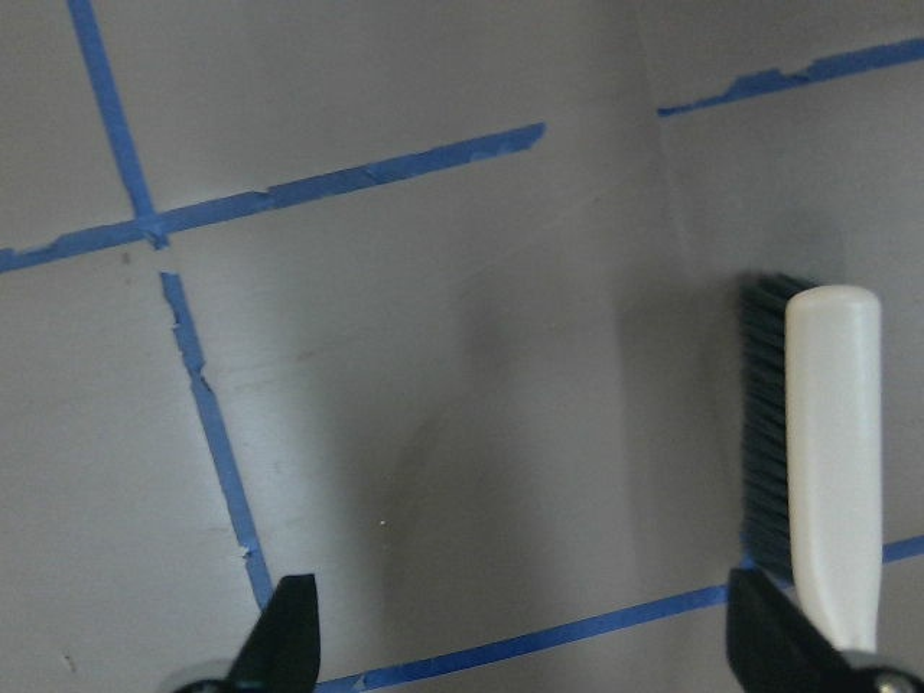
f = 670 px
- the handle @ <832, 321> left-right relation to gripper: right
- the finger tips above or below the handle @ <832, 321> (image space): below
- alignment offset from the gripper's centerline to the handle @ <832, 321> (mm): right by 133, up by 56
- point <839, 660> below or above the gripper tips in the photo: below
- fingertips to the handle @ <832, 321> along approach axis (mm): 115
